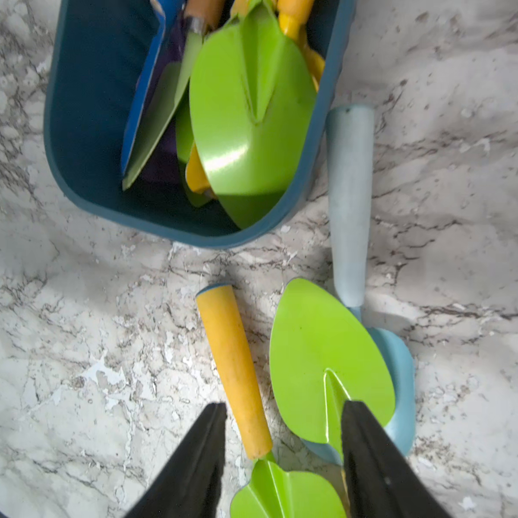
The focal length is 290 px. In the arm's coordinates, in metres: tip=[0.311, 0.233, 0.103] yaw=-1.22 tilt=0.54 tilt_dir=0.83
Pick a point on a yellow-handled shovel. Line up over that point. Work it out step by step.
Yellow-handled shovel: pixel (235, 367)
Where the gripper would land: (314, 349)
Offset right in the image: about -0.050 m
Offset up in the image: about -0.014 m
Image right, in the arm's axes = (cos(yaw), sin(yaw)) = (cos(-1.22), sin(-1.22)) = (0.344, -0.939)
Image up, in the arm's axes = (-sin(yaw), cos(yaw)) = (0.939, 0.344)
Move = offset right * image right + offset up * image up = -0.050 * (0.344, -0.939) + (-0.014) * (0.939, 0.344) = (-0.030, 0.042) m
New position = tip + move = (0.311, 0.233) + (-0.030, 0.042) = (0.281, 0.275) m
Distance to move = sqrt((-0.030)^2 + 0.042^2) = 0.052 m
Lined up already (within 0.02 m)? 0.052 >= 0.02, so no
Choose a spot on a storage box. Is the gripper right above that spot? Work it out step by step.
Storage box: pixel (85, 112)
Where the gripper would land: (314, 349)
Offset right in the image: about -0.142 m
Offset up in the image: about 0.136 m
Image right, in the arm's axes = (cos(yaw), sin(yaw)) = (cos(-1.22), sin(-1.22)) = (0.344, -0.939)
Image up, in the arm's axes = (-sin(yaw), cos(yaw)) = (0.939, 0.344)
Move = offset right * image right + offset up * image up = -0.142 * (0.344, -0.939) + 0.136 * (0.939, 0.344) = (0.079, 0.180) m
New position = tip + move = (0.311, 0.233) + (0.079, 0.180) = (0.390, 0.413) m
Distance to move = sqrt(0.079^2 + 0.180^2) = 0.197 m
Lined up (within 0.02 m)? 0.197 >= 0.02, so no
